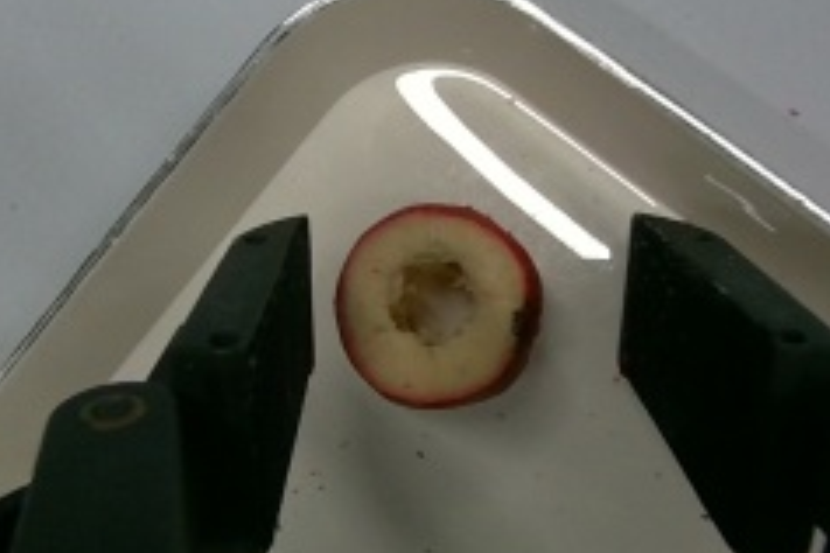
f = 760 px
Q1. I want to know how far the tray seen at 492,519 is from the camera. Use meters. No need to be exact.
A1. 0.12

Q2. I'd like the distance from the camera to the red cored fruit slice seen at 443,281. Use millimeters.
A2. 107

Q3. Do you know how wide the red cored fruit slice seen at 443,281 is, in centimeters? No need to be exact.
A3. 3

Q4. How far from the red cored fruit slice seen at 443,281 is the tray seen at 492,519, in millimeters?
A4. 40

